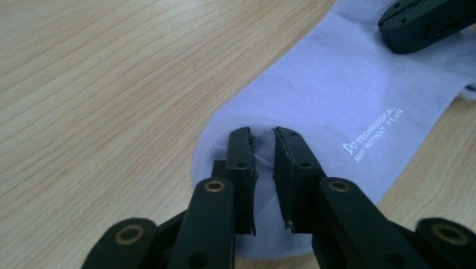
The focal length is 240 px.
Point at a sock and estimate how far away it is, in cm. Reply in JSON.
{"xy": [357, 95], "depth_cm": 12.1}
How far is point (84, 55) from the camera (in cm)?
14.4
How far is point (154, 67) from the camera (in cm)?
14.1
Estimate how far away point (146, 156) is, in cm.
12.0
